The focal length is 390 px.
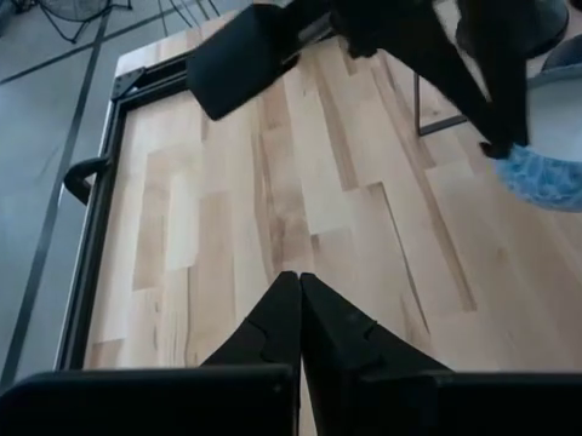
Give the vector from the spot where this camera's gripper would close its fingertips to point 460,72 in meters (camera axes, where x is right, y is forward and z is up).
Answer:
(0.059, 0.038, 0.074)

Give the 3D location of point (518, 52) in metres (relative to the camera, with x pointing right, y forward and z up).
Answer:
(0.081, 0.144, 0.059)

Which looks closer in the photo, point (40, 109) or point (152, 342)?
point (152, 342)

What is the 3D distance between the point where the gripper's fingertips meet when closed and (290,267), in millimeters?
303

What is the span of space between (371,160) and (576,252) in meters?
0.208

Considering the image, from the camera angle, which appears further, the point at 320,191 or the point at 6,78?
the point at 6,78

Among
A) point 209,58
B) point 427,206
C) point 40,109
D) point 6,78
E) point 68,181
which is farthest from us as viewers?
point 6,78

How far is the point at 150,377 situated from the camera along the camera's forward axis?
0.117ft

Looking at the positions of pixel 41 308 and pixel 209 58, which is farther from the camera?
pixel 41 308

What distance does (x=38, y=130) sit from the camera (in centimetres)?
236.5

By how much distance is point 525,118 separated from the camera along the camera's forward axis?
156mm

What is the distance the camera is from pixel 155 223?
1.634 ft

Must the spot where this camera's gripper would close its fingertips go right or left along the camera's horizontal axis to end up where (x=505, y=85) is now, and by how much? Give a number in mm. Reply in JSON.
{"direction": "right", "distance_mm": 76}

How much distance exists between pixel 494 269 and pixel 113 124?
0.571 meters

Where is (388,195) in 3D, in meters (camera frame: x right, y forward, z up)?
(0.102, 0.422, 0.024)

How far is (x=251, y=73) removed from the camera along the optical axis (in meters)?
0.143

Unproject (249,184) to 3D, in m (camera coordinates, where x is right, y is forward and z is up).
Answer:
(-0.053, 0.487, 0.041)

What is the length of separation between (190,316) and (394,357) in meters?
0.379

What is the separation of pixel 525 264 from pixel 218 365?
0.358m

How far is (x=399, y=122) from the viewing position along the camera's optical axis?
0.471m

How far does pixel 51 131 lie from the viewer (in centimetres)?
231.1

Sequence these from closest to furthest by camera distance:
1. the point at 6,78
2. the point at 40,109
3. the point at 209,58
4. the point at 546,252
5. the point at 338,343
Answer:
the point at 338,343
the point at 209,58
the point at 546,252
the point at 40,109
the point at 6,78

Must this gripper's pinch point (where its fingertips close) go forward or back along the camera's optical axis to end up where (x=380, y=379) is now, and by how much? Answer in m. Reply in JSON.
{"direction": "back", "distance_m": 0.055}

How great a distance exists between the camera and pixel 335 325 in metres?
0.076

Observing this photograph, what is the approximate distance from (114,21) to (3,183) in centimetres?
148.0

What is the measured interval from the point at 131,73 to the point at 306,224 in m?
0.470

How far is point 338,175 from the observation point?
456 millimetres
